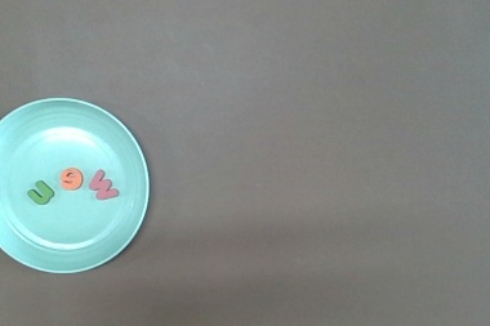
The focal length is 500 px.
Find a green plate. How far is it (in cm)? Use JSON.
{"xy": [59, 240], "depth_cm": 58.6}
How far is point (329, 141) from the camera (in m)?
0.575
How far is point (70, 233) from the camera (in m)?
0.585
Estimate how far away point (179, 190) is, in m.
0.583
